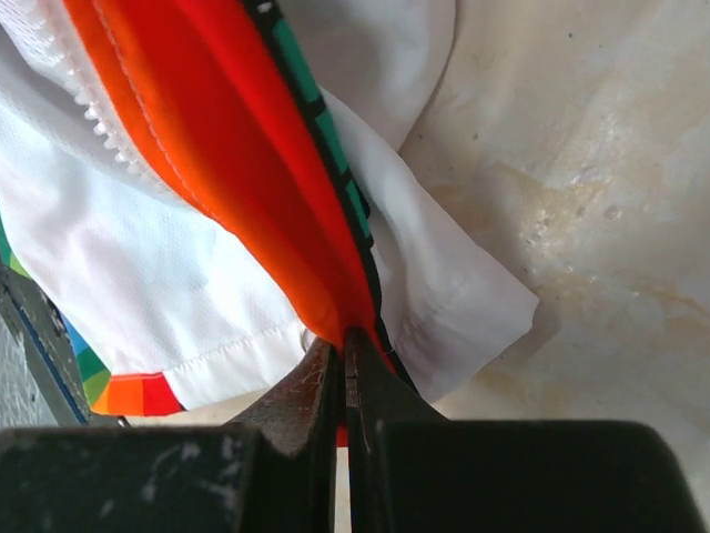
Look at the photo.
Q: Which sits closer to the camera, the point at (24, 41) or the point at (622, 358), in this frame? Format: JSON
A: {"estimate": "point at (622, 358)"}
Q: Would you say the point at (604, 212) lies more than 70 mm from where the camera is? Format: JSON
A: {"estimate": true}
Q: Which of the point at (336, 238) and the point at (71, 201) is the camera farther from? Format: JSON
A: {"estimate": "point at (71, 201)"}
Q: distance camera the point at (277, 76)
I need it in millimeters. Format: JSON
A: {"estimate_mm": 105}
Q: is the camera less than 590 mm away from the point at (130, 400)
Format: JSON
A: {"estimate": true}
